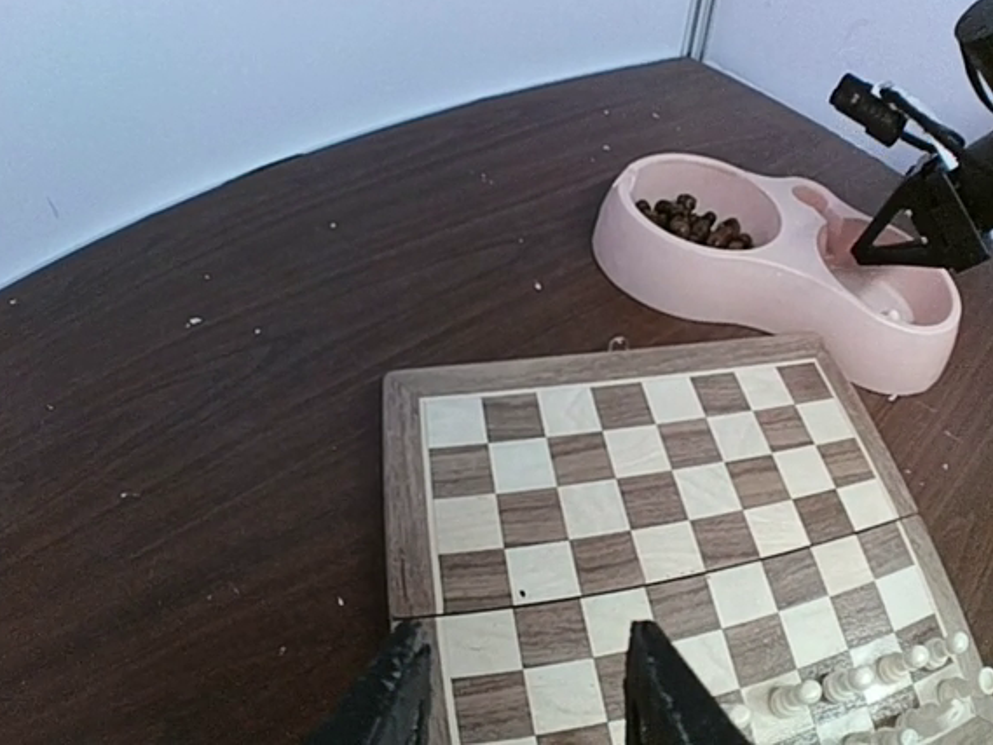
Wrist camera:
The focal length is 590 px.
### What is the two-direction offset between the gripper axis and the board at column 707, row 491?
92 millimeters to the right and 100 millimeters down.

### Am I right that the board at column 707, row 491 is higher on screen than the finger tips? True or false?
True.

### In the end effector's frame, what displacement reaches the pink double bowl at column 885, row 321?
246 millimeters to the right, 44 millimeters down and 266 millimeters forward.

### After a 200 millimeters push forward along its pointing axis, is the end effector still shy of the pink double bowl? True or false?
True.

